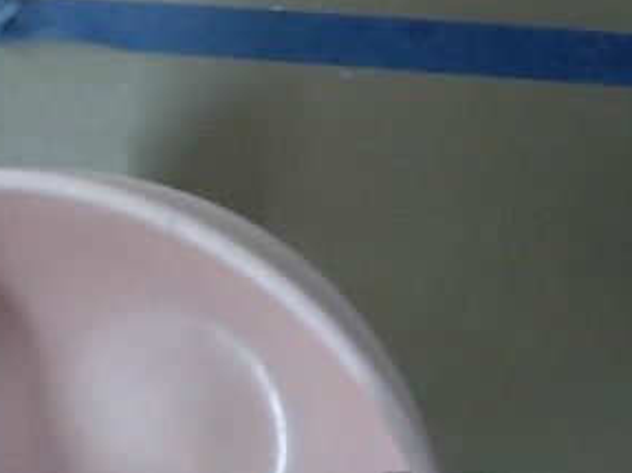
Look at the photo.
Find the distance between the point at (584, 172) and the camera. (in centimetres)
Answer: 18.7 centimetres
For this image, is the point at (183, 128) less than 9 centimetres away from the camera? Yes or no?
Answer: no
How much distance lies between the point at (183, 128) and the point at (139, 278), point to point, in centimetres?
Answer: 3.1 centimetres
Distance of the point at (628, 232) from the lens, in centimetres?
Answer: 18.9 centimetres
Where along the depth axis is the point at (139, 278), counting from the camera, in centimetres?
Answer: 20.4 centimetres
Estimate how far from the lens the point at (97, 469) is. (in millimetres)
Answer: 219 millimetres
